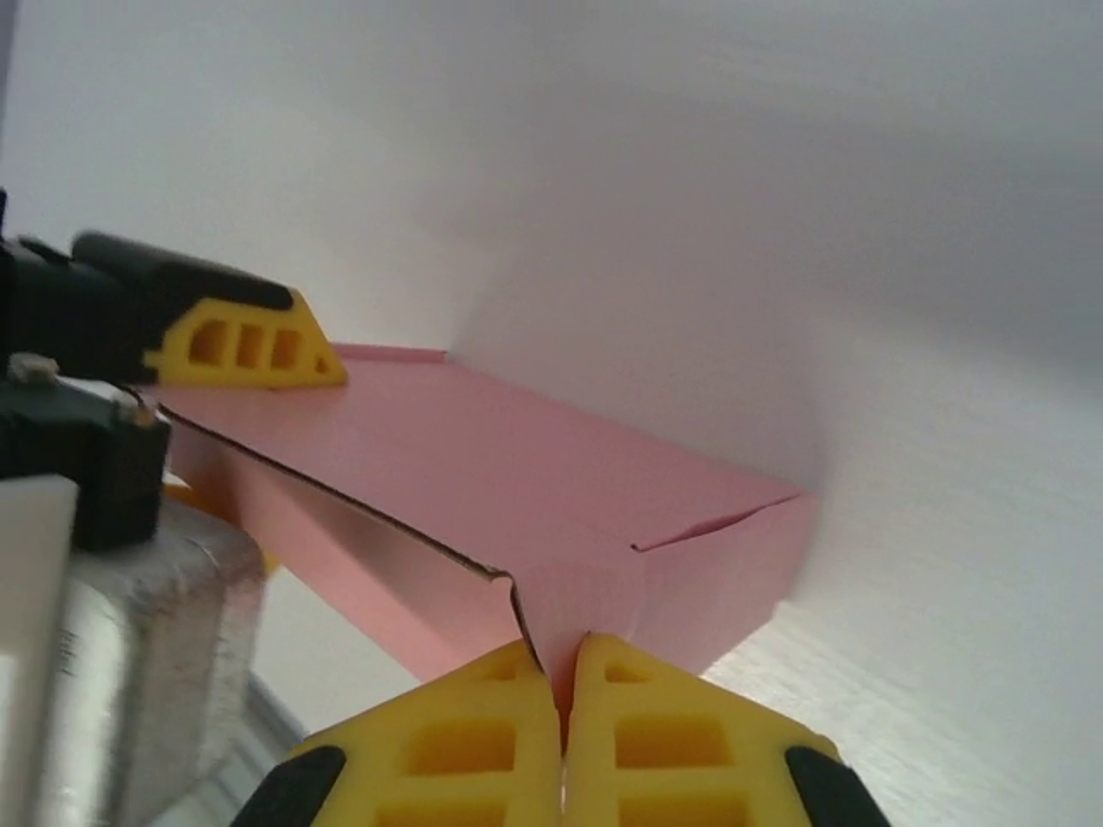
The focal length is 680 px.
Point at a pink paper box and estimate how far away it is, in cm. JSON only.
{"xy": [461, 512], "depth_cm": 10.2}
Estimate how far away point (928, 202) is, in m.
0.172
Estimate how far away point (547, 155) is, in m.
0.236
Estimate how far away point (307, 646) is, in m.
0.310
